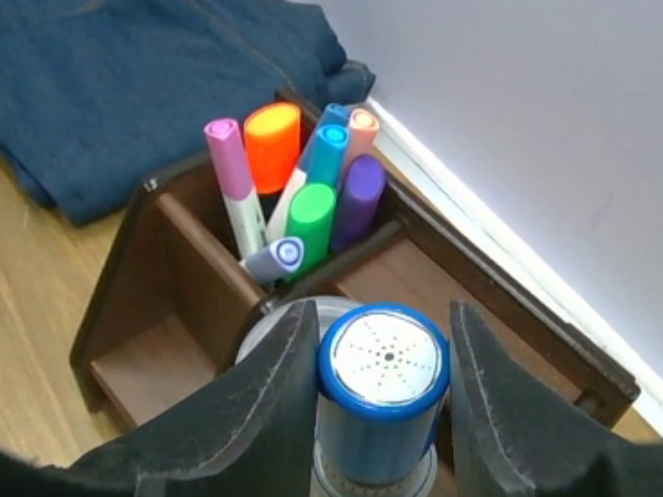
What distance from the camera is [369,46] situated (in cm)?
54.8

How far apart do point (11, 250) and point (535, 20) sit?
0.33 m

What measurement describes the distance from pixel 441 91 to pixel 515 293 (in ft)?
0.90

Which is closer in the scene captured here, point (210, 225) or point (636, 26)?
point (210, 225)

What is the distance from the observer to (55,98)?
46.8cm

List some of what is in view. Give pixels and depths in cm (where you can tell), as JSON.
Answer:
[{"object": "markers", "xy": [297, 178]}, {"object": "blue-grey cylinder", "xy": [383, 364], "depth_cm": 12.9}]

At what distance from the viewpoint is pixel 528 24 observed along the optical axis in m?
0.41

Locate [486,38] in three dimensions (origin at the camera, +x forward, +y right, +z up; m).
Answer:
(0.442, 0.100, 0.134)

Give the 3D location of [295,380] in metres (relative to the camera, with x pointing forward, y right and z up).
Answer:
(0.106, -0.005, -0.019)

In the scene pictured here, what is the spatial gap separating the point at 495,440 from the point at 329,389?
0.05m

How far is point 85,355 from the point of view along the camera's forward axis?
331 mm

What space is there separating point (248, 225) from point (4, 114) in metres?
0.24

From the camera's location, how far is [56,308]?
40.5 centimetres

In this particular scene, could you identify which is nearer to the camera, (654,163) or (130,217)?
(130,217)

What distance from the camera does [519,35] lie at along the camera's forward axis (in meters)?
0.42

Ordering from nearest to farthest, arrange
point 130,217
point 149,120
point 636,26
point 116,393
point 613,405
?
point 613,405 < point 130,217 < point 116,393 < point 636,26 < point 149,120

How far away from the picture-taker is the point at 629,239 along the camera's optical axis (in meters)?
0.41

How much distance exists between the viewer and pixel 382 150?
0.52 m
